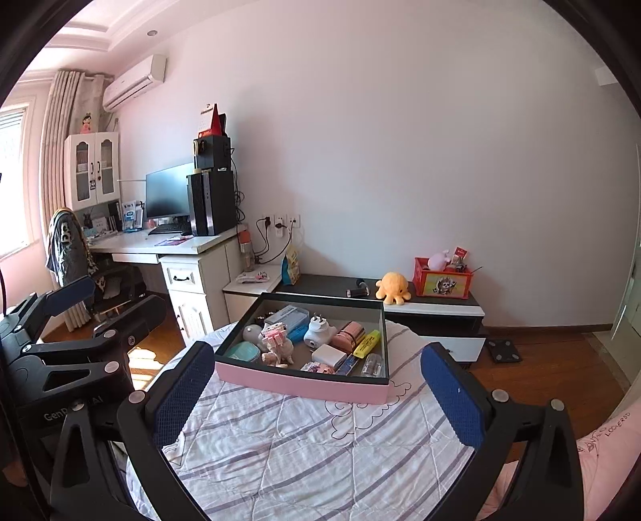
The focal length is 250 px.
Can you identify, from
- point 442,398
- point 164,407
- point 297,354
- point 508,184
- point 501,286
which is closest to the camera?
point 164,407

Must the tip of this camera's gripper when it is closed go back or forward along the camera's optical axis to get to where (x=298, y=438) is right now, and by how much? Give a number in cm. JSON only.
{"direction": "forward", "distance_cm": 15.4}

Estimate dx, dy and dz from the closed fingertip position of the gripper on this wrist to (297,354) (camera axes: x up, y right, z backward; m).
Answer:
(-0.114, -0.036, -0.319)

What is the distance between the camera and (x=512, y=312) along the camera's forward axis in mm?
1410

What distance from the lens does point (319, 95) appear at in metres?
1.21

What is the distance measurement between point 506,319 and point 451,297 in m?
0.72

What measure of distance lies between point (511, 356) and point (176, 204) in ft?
8.35

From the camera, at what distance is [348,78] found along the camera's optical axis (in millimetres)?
1134

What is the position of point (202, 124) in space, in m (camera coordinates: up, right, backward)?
(0.894, -0.675, -1.155)

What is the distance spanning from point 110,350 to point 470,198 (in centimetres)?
163.2

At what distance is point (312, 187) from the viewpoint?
1427 mm

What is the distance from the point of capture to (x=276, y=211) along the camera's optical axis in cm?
152.5

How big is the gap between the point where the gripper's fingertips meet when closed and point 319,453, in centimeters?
23.5

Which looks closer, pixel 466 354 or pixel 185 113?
pixel 466 354

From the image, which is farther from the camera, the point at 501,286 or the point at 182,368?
the point at 501,286

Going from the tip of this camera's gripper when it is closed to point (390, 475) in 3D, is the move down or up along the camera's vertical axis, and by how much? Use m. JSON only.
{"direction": "down", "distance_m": 0.209}

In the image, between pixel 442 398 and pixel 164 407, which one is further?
pixel 442 398

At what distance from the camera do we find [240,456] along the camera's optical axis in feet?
0.81

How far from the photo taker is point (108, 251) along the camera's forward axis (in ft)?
4.25

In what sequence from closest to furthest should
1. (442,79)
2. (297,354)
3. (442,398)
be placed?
(442,398) < (297,354) < (442,79)

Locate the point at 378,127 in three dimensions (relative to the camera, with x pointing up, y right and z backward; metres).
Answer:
(0.853, 0.365, -1.220)

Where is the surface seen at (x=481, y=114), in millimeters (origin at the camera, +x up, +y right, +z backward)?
(990, 1022, -1023)

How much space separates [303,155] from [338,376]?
1351mm

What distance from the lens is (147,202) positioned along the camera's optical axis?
59.89 inches

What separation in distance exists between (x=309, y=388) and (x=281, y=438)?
91 millimetres

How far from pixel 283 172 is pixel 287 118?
1.171 ft

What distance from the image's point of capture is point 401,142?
4.018 feet
